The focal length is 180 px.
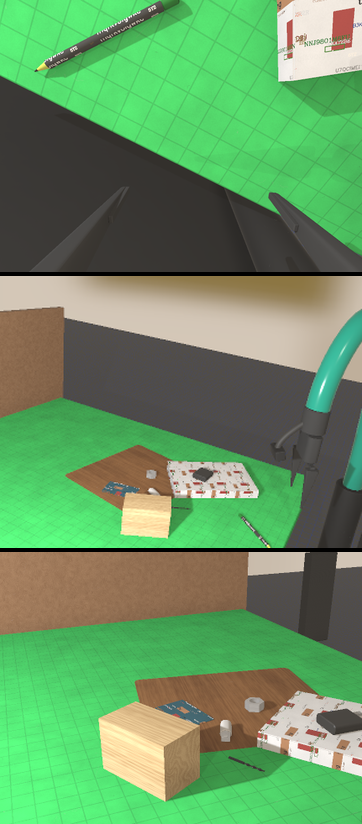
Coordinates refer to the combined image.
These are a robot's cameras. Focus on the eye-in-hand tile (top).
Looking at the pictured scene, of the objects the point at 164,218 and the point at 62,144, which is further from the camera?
the point at 62,144

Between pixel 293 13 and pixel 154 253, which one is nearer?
pixel 293 13

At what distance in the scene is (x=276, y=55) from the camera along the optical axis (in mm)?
156

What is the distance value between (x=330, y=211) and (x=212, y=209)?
31.8 cm

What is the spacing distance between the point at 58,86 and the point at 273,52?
192 millimetres

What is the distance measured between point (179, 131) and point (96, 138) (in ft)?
1.36

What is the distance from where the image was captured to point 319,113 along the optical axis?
0.551ft

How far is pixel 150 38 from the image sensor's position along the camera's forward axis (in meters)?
0.15

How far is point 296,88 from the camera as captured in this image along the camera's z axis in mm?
162

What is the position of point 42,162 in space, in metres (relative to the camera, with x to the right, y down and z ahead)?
(-0.255, 0.049, 0.335)

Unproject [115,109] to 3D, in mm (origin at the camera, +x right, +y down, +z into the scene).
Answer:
(-61, -25, 170)

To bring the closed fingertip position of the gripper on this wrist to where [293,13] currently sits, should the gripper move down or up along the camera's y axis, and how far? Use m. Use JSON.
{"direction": "up", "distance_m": 0.123}

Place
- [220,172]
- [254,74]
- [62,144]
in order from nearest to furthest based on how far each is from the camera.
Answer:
[254,74] → [220,172] → [62,144]

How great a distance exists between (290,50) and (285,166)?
10.7 centimetres

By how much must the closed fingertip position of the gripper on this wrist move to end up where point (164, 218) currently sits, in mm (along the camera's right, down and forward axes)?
(-44, 126, 240)

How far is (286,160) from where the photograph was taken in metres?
0.18

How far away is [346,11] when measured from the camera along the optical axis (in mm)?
126

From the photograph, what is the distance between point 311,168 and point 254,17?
150mm

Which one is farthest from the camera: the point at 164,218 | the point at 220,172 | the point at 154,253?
the point at 164,218

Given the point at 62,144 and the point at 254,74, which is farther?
the point at 62,144

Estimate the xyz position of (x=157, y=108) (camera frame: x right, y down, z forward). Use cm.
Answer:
(-2.2, -2.6, 16.9)

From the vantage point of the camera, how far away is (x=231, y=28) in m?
0.15

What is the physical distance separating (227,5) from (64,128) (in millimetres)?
483

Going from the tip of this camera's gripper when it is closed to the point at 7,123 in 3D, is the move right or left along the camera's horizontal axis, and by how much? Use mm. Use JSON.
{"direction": "left", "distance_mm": 376}

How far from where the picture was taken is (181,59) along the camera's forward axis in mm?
158

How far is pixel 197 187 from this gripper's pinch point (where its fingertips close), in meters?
0.45

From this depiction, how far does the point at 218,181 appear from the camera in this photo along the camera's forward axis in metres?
0.19
